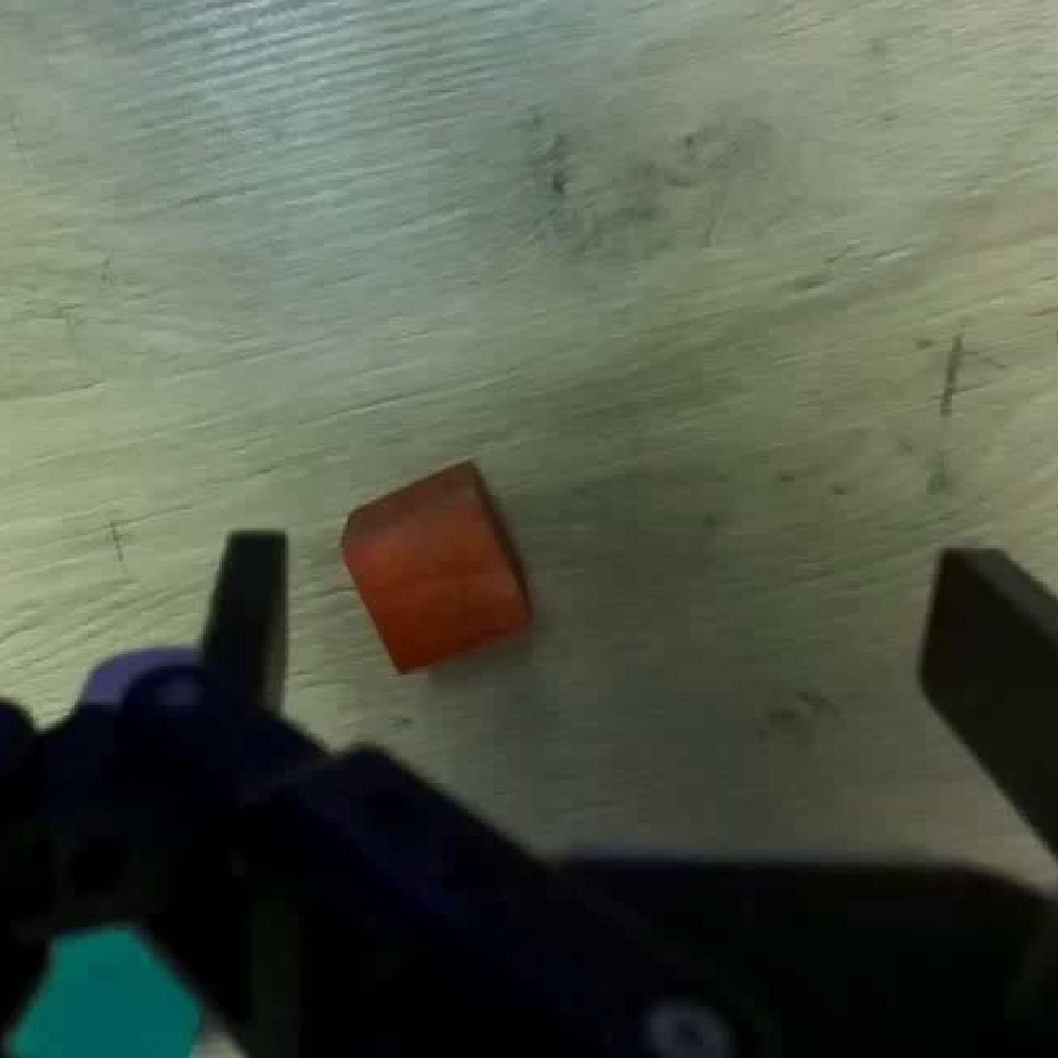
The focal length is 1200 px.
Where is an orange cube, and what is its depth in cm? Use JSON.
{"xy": [437, 576], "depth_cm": 30.3}
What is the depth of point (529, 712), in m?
0.36
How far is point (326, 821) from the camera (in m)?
0.09
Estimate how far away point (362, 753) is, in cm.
10.1
